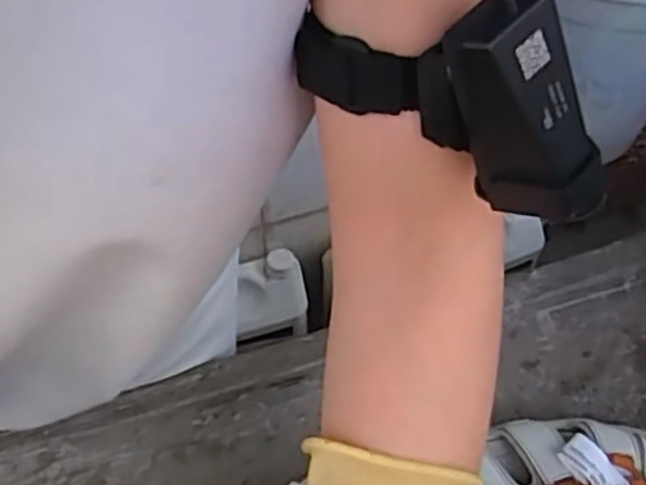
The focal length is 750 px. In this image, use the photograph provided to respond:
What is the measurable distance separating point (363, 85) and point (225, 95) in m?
0.047

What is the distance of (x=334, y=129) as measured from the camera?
0.923ft

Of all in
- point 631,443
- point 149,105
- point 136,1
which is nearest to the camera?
point 136,1

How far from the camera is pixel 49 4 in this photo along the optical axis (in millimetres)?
201

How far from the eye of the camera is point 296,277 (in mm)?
1201

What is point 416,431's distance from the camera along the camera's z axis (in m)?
0.283

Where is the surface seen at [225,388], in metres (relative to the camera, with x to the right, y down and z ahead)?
(-0.067, 0.100, 0.525)

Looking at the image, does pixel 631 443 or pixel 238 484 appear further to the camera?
pixel 238 484

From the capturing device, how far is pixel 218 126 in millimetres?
262

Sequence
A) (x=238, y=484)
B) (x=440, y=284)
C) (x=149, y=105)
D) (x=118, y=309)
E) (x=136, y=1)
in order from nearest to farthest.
(x=136, y=1) → (x=149, y=105) → (x=440, y=284) → (x=118, y=309) → (x=238, y=484)

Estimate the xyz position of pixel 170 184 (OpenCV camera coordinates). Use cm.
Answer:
(-5.5, -2.1, 27.0)

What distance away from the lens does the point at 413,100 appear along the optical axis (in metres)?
0.244

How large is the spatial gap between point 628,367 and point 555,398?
6.2 cm

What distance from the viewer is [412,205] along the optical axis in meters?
0.288

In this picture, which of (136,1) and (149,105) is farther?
(149,105)

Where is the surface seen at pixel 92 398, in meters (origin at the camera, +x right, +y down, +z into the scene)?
(-0.128, 0.086, 0.427)

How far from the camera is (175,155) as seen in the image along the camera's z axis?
10.19 inches

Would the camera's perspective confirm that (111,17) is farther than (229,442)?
No

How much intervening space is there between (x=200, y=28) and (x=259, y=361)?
341mm

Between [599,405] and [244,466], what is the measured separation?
251mm

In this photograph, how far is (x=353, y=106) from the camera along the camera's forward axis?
0.260 metres

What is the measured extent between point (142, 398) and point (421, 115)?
1.137 feet

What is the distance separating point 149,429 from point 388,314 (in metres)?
0.274
